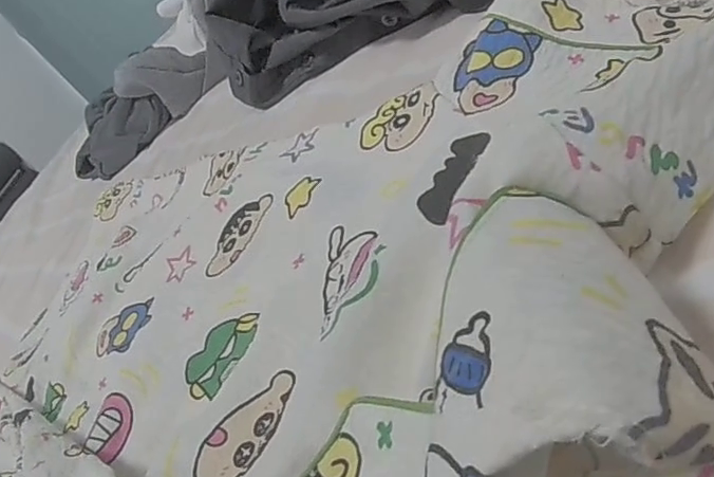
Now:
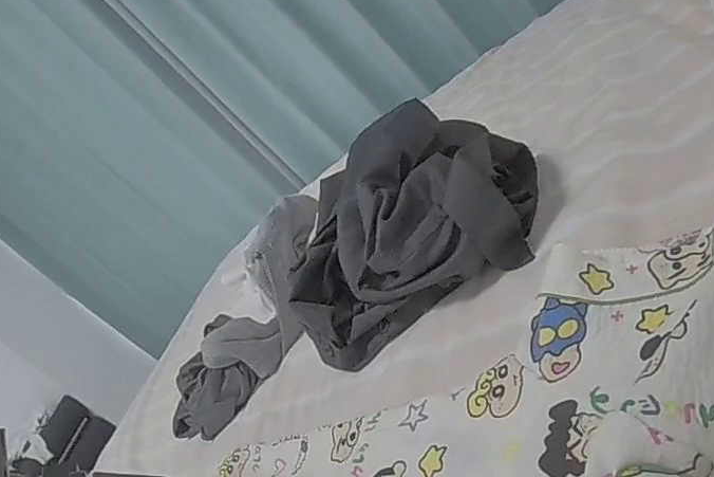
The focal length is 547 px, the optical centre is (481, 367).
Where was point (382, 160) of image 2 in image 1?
out of view
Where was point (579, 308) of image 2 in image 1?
[530, 39]
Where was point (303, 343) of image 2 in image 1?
[225, 80]
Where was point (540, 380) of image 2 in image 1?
[454, 111]
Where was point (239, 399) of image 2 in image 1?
[144, 136]
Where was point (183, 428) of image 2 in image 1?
[86, 168]
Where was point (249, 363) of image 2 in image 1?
[163, 97]
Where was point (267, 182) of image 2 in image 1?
out of view
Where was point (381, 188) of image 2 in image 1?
out of view
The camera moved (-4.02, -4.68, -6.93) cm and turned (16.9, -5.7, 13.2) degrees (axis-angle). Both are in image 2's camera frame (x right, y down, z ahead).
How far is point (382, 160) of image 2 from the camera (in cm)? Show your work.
In image 1: out of view, so can't triangulate
Depth by eye ≈ 48.3 cm
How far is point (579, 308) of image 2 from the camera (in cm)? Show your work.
In image 1: (530, 39)
Lens distortion: too large to triangulate
Depth by eye ≈ 33.4 cm
